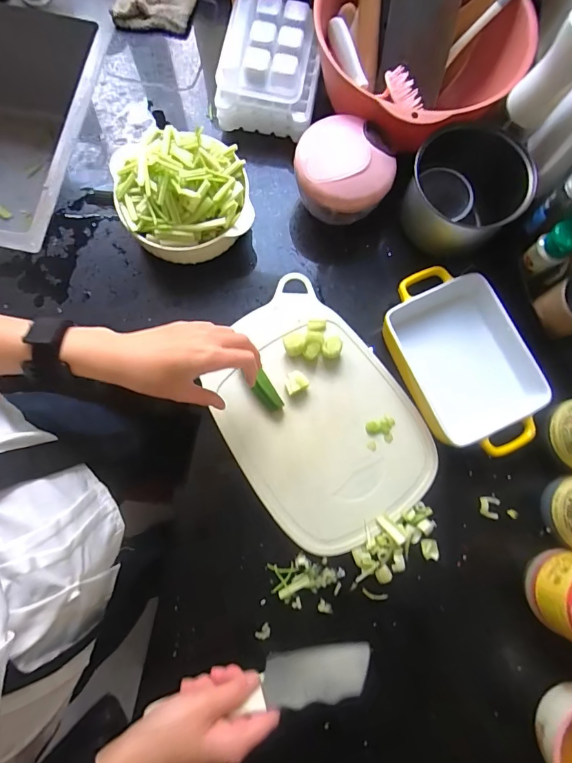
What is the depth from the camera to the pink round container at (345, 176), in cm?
52.4
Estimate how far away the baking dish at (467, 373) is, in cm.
50.8
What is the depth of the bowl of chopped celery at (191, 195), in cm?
50.7
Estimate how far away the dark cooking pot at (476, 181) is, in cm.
52.1
